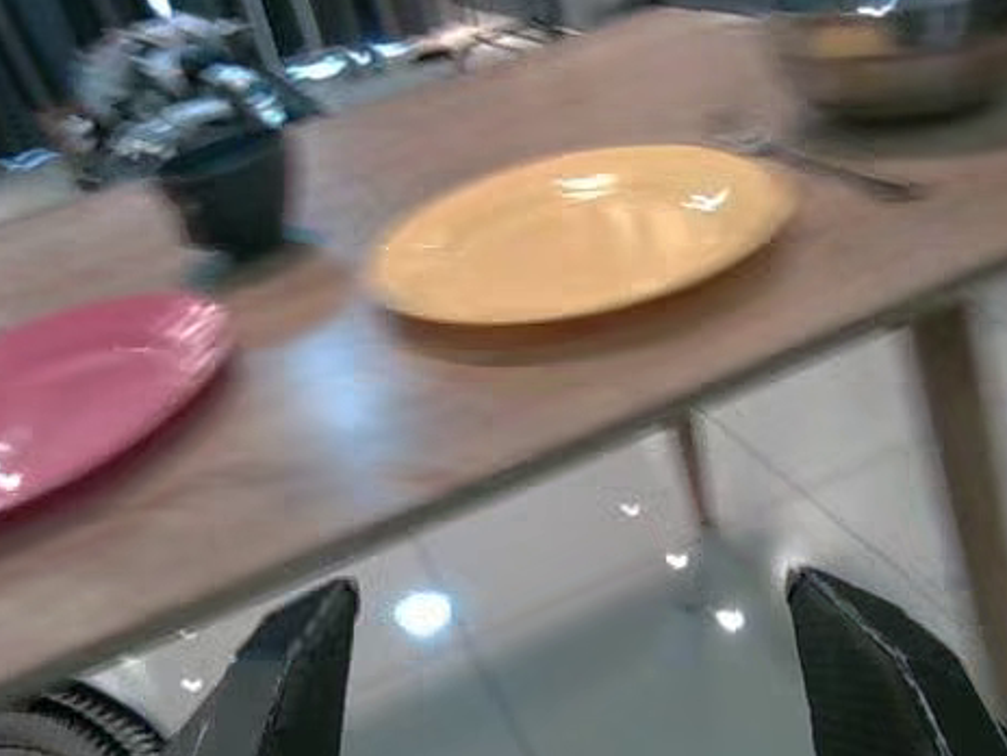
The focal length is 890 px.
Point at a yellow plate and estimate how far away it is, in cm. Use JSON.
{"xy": [437, 270], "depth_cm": 45.8}
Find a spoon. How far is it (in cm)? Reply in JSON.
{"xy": [741, 140], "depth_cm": 51.1}
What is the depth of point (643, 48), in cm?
75.9
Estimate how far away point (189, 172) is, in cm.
56.5
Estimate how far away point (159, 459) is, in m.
0.383
